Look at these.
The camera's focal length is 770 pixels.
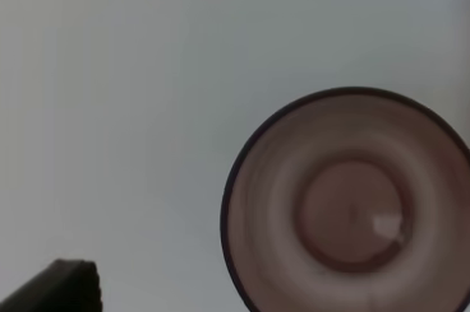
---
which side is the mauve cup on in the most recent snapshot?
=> Right
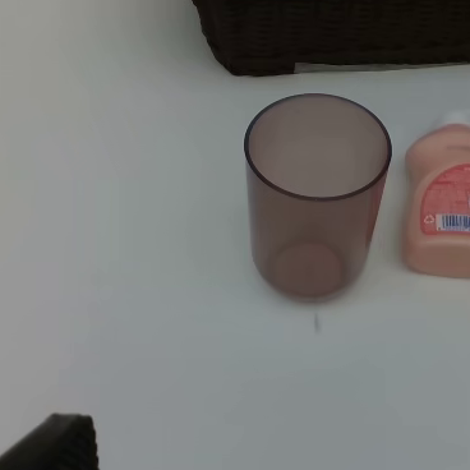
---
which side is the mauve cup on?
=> Right
